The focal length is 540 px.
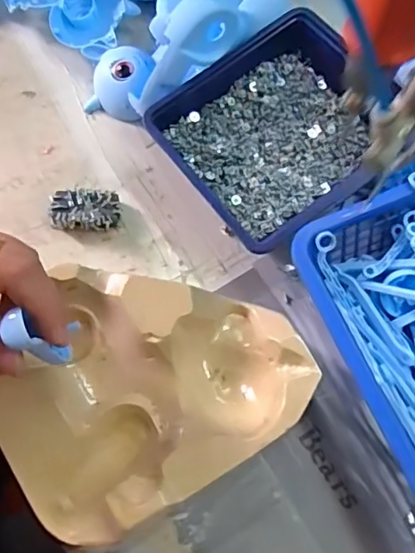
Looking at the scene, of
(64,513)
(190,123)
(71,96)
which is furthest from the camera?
(71,96)

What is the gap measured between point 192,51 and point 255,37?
5.7 centimetres

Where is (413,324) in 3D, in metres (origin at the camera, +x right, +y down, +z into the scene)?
(0.141, 0.030, 0.392)

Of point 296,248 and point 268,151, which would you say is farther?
point 268,151

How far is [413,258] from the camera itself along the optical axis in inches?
14.98

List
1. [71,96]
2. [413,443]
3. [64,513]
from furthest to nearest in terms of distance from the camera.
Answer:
[71,96] > [413,443] > [64,513]

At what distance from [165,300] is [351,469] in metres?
0.16

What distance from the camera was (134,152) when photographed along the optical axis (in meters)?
0.45

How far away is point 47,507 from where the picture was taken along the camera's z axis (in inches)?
12.75

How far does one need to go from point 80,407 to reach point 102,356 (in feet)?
0.12

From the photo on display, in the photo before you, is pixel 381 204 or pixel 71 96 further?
pixel 71 96

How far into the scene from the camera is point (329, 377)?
15.86 inches

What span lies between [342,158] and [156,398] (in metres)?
0.22

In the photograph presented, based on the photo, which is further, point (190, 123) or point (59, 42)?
point (59, 42)

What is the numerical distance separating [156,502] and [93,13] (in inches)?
16.25

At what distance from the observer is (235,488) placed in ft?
1.21

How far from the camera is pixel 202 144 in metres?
0.41

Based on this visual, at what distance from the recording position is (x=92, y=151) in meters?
0.43

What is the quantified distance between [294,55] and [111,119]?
0.541 feet

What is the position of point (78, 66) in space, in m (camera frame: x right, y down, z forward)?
(-0.120, -0.194, 0.466)

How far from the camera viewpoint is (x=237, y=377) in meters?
0.37

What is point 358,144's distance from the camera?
416mm

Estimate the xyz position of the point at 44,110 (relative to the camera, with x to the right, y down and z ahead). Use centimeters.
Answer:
(-14.7, -14.9, 45.7)
